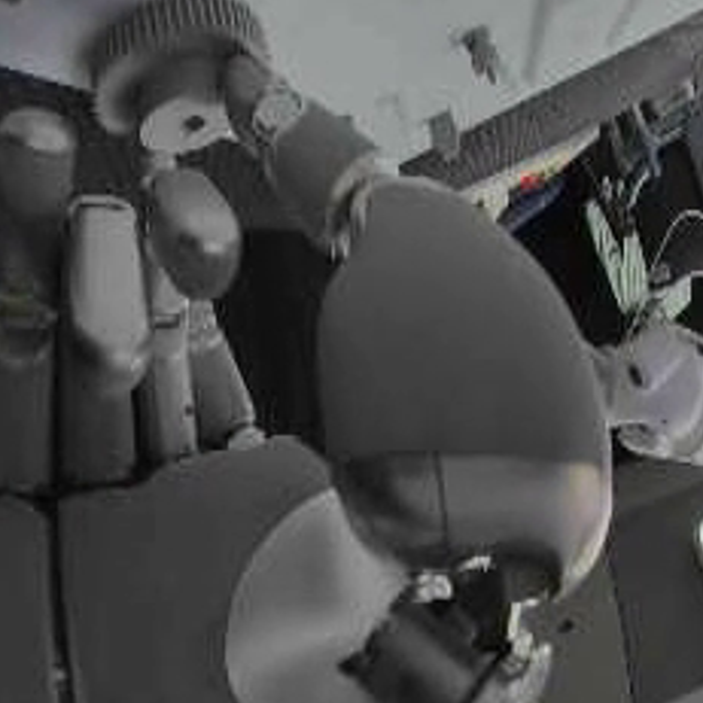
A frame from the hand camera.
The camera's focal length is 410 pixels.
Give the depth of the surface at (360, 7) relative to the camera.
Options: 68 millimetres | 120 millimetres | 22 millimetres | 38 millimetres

120 millimetres

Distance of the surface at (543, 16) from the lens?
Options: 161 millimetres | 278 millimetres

161 millimetres

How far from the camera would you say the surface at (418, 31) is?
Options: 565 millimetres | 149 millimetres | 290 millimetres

149 millimetres

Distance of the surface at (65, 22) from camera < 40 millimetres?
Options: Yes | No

No

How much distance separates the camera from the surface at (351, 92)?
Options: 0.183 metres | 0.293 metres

0.183 metres

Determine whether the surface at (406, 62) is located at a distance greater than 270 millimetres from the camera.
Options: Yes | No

No

